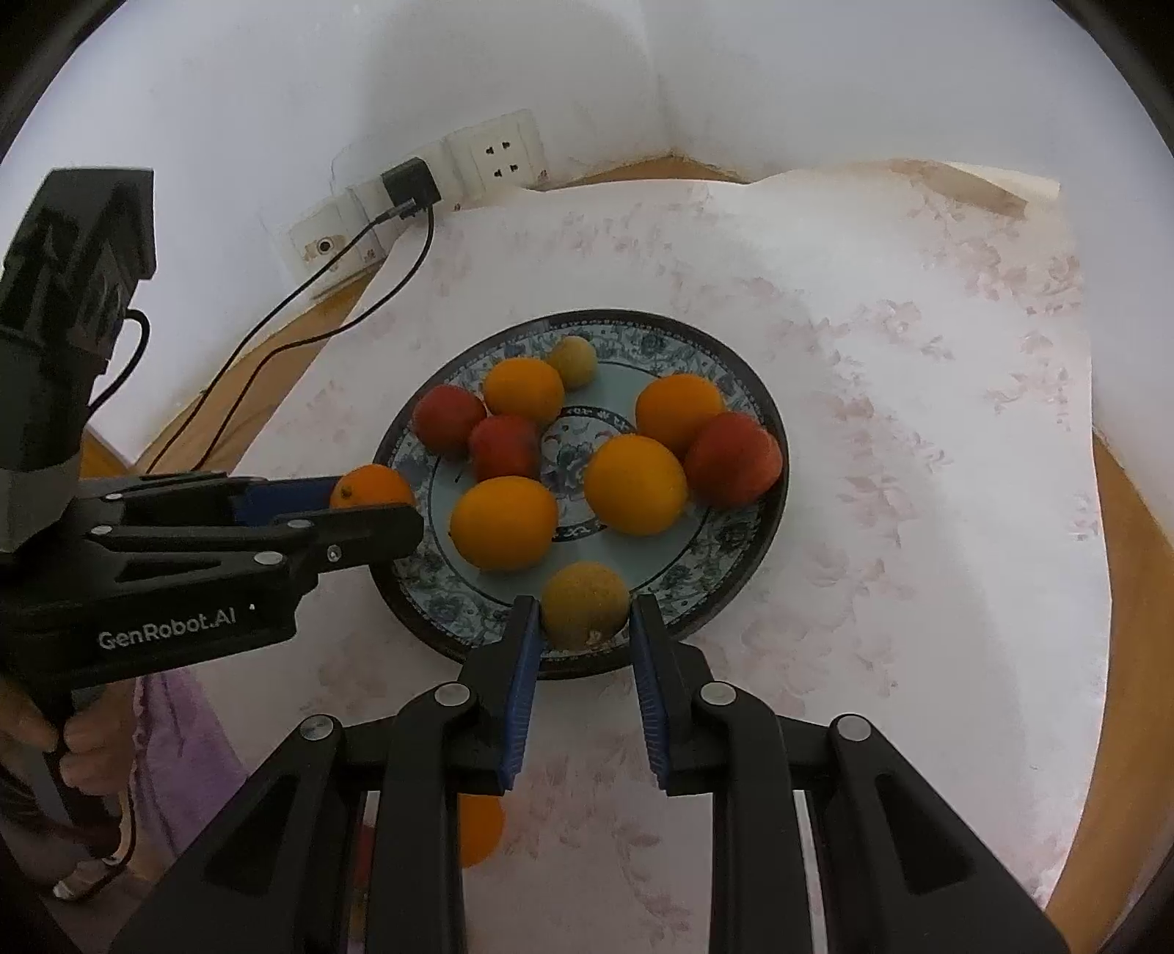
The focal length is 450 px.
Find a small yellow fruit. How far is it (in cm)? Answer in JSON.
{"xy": [585, 604], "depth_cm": 10.8}
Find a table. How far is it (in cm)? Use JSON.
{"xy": [953, 478], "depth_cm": 15.1}
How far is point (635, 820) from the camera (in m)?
0.116
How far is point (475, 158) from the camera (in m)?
0.332
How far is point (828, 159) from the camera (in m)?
0.236
